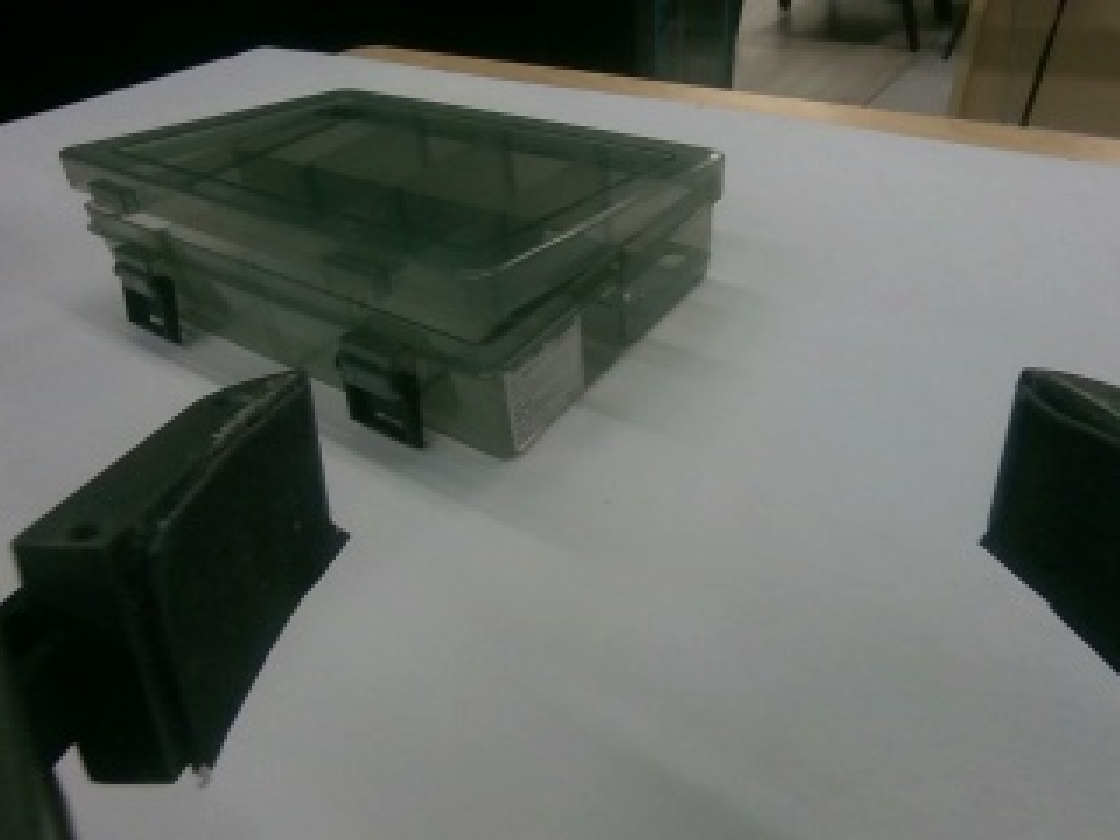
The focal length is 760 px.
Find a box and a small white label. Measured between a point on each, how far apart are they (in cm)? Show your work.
Box: at (509, 292), depth ≈ 20.3 cm
Small white label: at (547, 379), depth ≈ 21.6 cm
Offset in the image plane ≈ 2.4 cm
Depth offset = 21.6 − 20.3 = 1.3 cm
Distance = √(offset in the image plane² + depth offset²) = √(2.4² + 1.3²) = 2.7 cm
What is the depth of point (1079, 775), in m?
0.14
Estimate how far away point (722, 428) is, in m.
0.23
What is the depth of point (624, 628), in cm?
17.4
